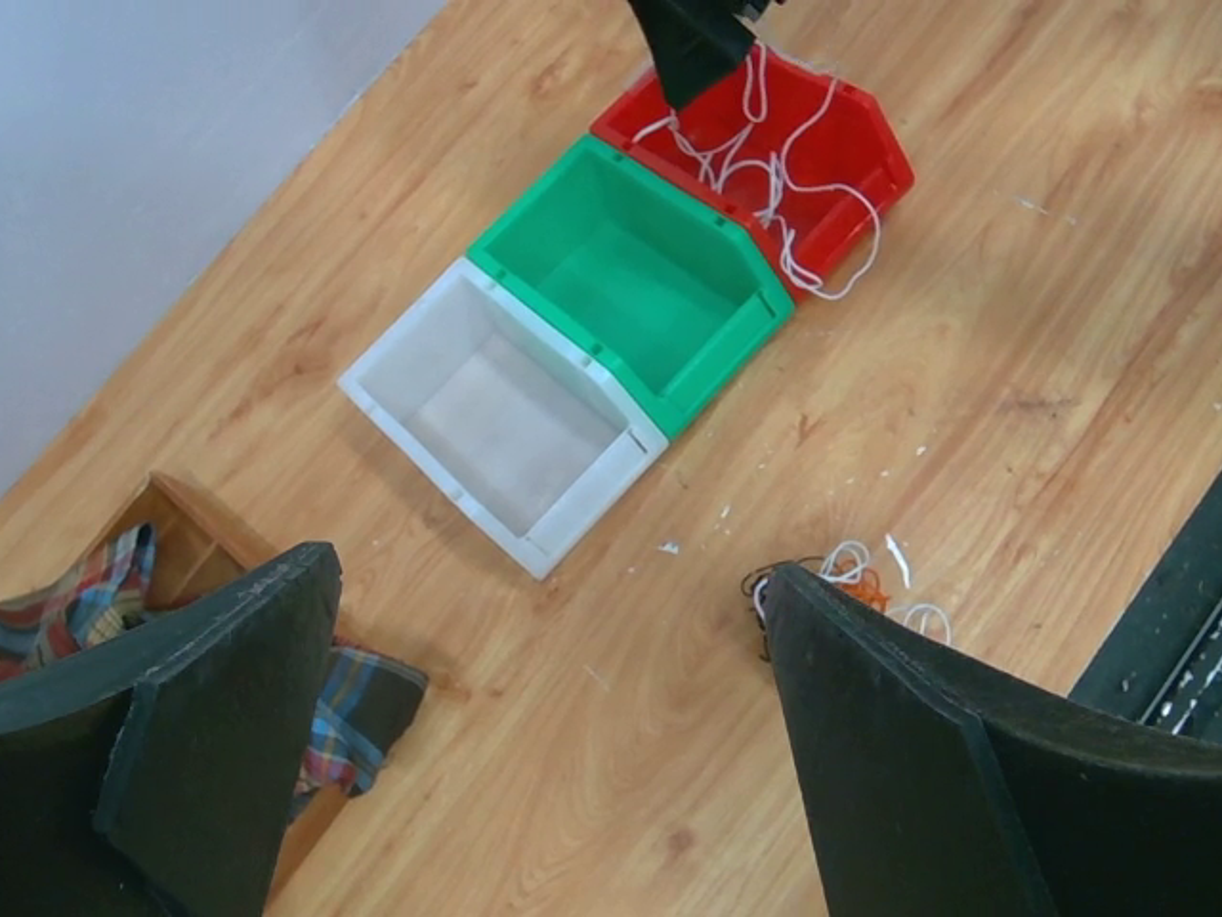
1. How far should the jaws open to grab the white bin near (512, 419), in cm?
11.9
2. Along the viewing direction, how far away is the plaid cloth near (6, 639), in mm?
511
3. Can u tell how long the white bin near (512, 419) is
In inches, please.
7.3
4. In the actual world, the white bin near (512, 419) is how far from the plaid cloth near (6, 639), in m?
0.352
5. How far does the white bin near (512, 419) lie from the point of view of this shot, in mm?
587
